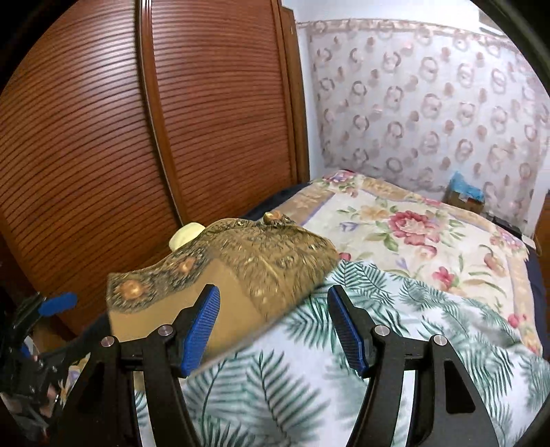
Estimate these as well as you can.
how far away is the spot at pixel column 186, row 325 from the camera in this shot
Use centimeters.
7.2
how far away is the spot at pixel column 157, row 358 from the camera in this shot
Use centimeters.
5.2
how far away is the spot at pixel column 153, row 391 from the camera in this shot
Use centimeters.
4.0
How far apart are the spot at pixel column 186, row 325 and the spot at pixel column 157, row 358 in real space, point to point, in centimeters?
2.1
